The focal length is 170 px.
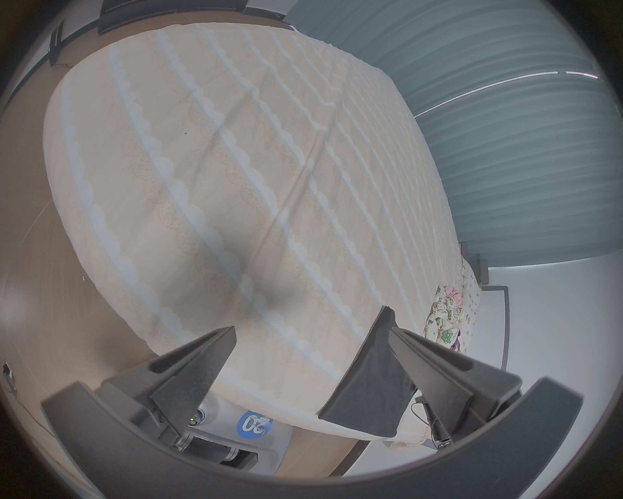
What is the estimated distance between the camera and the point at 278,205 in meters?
0.19

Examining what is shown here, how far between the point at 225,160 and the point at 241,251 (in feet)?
0.32

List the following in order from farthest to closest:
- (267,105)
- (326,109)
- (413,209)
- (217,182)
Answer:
1. (413,209)
2. (326,109)
3. (267,105)
4. (217,182)

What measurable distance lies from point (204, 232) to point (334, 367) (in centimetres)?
24.1

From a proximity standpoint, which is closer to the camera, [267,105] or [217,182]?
[217,182]

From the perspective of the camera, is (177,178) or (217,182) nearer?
(177,178)

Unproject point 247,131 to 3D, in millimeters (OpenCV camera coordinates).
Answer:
(-74, -138, 167)

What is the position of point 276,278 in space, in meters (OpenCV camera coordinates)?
(-0.036, 0.032, 0.178)

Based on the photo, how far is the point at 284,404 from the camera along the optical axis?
6.41 inches

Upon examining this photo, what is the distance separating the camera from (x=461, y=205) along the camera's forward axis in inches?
47.49

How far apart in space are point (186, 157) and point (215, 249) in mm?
95

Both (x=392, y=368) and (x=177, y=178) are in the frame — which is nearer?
(x=177, y=178)

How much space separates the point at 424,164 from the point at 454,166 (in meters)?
0.83

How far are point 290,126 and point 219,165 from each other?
4.89 inches

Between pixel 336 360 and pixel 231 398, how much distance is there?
0.15 m

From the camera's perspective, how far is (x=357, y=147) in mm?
299

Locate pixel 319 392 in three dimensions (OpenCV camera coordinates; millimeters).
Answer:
(12, 202, 194)

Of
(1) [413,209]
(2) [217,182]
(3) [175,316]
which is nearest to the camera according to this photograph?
(3) [175,316]

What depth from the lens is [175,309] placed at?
0.12m

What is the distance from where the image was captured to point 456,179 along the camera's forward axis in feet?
3.65

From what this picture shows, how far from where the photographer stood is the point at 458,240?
4.726 ft

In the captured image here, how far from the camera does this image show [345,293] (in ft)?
0.78

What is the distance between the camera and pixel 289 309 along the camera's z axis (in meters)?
0.18
